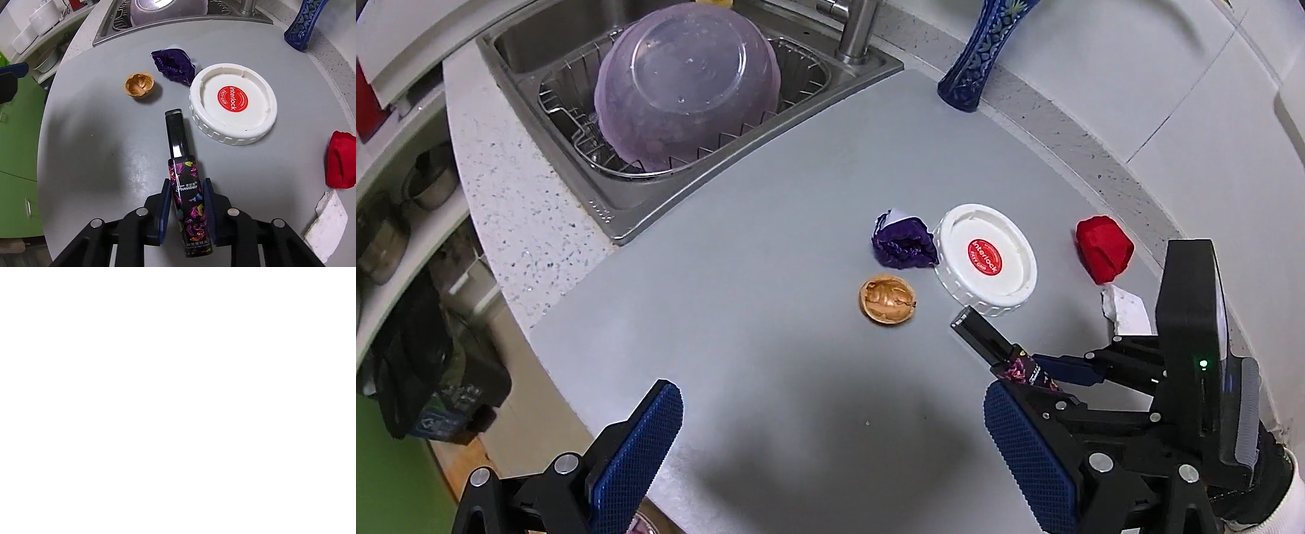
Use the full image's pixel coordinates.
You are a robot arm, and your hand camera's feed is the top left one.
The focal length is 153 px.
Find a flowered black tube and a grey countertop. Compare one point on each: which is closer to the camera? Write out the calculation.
Flowered black tube: pixel (189, 181), depth ≈ 11.3 cm
Grey countertop: pixel (92, 139), depth ≈ 14.9 cm
Compare the depths: 11.3 < 14.9
Answer: flowered black tube
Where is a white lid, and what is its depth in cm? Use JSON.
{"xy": [233, 107], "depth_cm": 14.5}
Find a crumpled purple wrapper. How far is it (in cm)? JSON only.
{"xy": [173, 65], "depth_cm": 14.9}
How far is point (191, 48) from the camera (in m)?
0.187
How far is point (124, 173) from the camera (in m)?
0.137
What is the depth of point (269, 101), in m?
0.138
